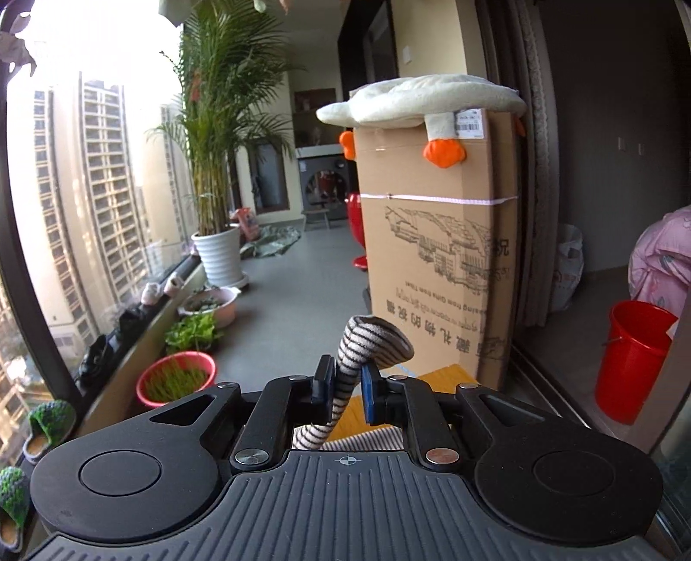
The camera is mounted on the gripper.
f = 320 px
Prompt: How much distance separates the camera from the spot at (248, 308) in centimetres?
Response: 188.1

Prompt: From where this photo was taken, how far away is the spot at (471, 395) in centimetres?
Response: 8.6

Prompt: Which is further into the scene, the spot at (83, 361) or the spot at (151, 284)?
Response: spot at (151, 284)

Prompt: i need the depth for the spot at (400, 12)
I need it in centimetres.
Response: 124.0

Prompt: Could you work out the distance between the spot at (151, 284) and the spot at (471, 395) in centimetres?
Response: 176.3

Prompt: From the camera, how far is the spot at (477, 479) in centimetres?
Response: 5.1

